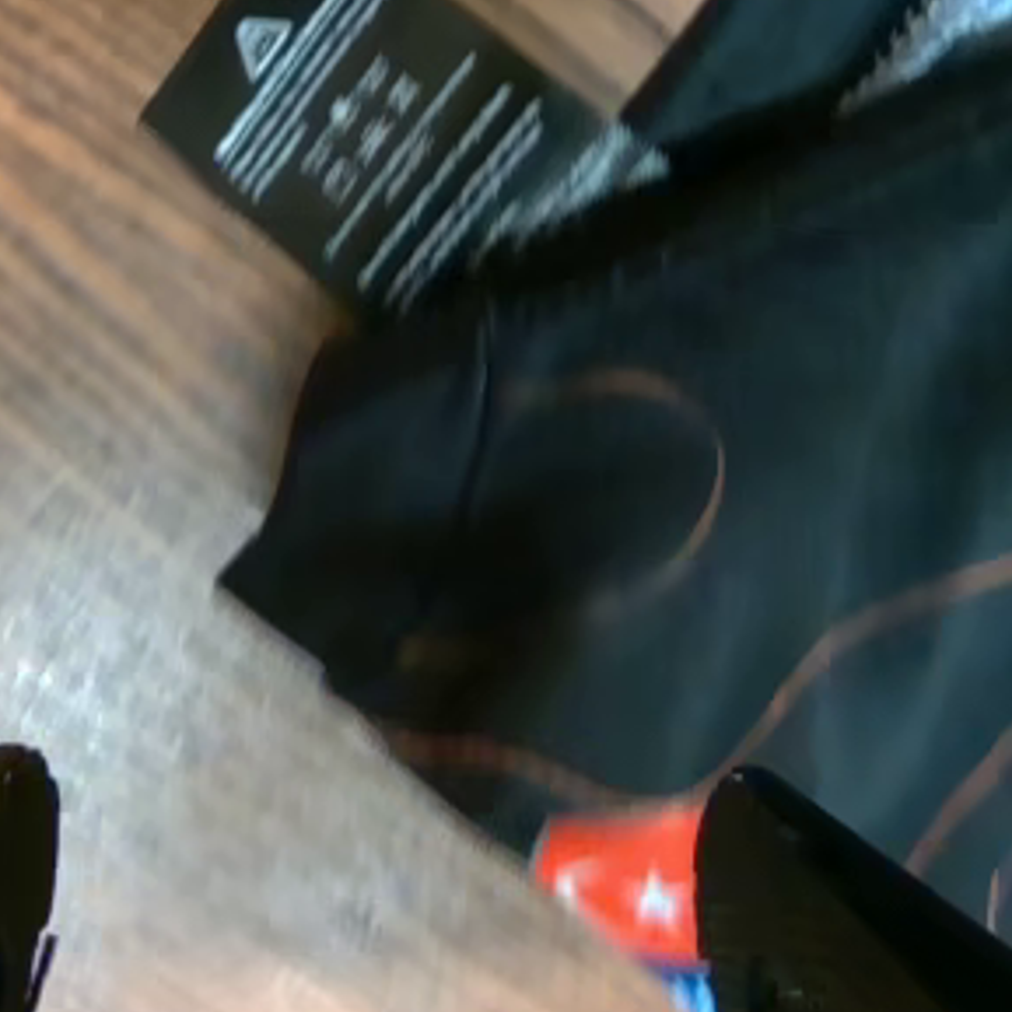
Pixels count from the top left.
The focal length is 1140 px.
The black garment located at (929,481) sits 0.12 m from the camera.
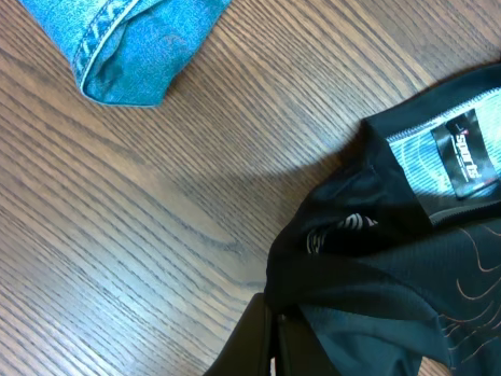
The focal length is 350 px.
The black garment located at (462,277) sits 0.23 m from the camera.
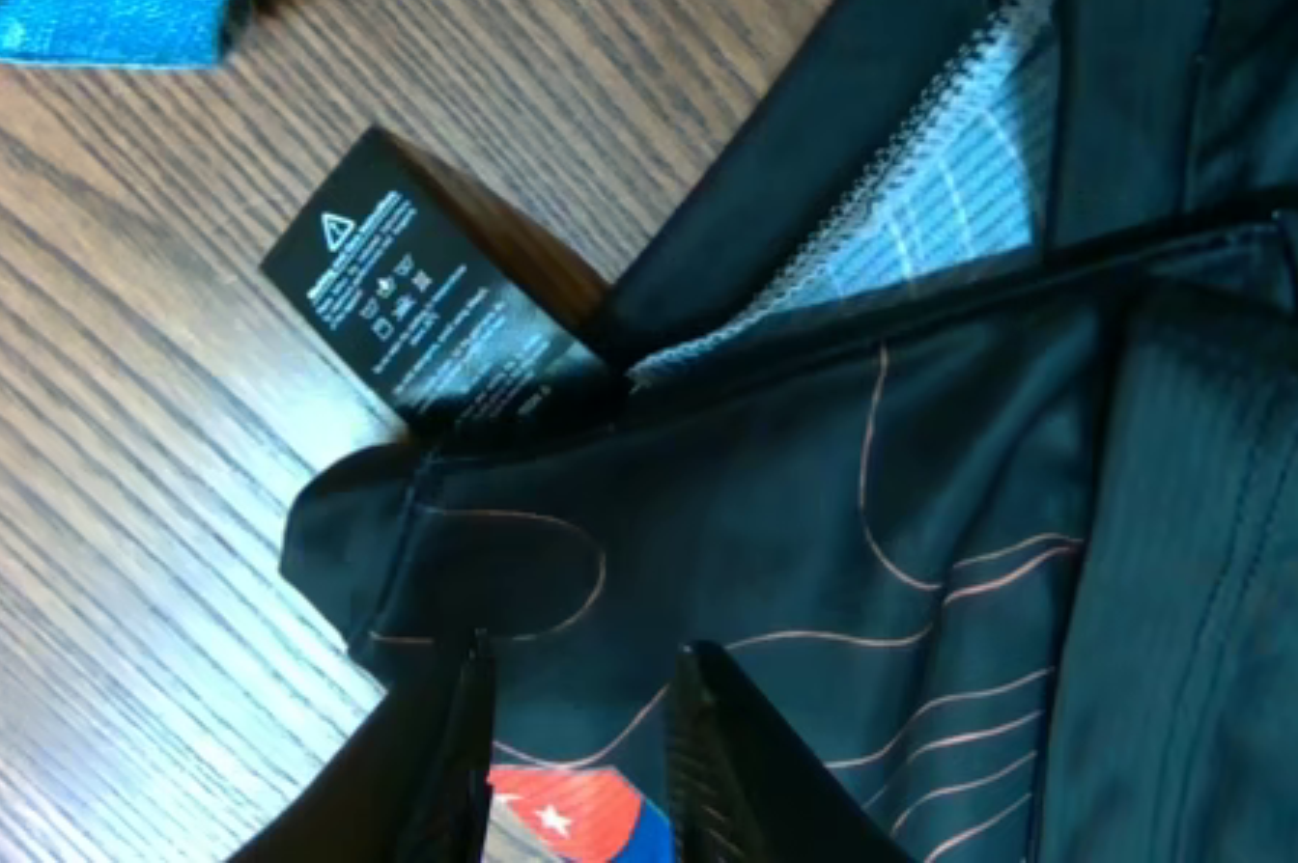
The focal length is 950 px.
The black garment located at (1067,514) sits 0.13 m from the camera.
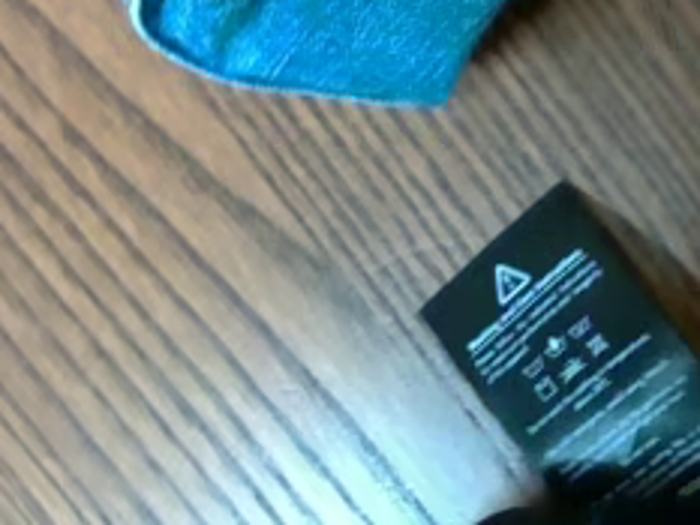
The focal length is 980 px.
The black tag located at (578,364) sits 0.14 m from the camera.
